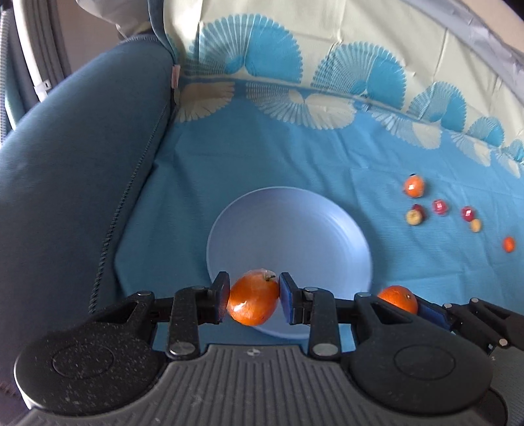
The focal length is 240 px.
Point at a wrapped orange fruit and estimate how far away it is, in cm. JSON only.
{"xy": [254, 300], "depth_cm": 13.6}
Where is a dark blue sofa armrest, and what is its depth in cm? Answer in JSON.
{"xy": [72, 170], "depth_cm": 19.4}
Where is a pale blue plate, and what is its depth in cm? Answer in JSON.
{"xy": [288, 229], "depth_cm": 31.4}
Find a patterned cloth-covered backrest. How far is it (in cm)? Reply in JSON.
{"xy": [327, 59], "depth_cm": 45.8}
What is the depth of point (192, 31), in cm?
39.8
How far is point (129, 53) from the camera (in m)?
0.34
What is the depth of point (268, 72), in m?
0.48
